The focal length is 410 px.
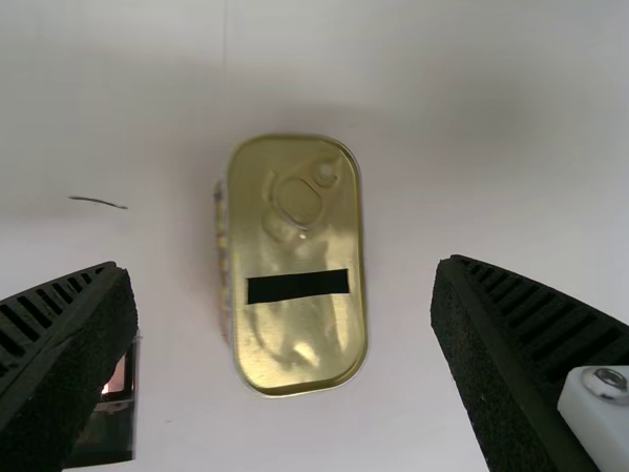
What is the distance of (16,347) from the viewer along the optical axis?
0.079m

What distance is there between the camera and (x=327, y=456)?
20.9cm

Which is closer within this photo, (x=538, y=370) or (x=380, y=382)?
(x=538, y=370)

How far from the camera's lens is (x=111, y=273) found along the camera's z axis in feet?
0.342

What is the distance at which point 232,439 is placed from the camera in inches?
7.60

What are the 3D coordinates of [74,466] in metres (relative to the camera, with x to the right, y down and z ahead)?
(-0.101, 0.097, 0.171)

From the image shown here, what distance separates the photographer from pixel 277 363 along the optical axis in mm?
160

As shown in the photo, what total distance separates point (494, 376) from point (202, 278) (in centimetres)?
14.1

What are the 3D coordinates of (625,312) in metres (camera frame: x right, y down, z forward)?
(0.214, 0.053, 0.281)

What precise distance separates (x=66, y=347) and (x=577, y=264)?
0.944ft

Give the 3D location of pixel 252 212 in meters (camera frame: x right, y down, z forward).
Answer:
(-0.023, -0.009, 0.155)

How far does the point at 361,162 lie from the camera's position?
21.6 centimetres

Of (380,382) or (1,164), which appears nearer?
(1,164)

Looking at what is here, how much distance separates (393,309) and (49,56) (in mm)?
199

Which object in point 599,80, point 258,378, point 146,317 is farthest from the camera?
point 599,80

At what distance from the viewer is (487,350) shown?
0.267 ft

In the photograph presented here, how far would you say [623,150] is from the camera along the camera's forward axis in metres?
0.280

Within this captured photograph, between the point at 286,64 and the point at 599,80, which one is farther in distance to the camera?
the point at 599,80

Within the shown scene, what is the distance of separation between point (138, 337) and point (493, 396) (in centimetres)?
15.2

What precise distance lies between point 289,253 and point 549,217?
18.7 centimetres

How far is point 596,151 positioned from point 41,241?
324mm

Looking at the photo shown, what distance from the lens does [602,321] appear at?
81 millimetres

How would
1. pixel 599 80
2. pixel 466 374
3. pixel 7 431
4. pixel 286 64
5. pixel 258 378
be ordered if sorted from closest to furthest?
pixel 7 431 → pixel 466 374 → pixel 258 378 → pixel 286 64 → pixel 599 80
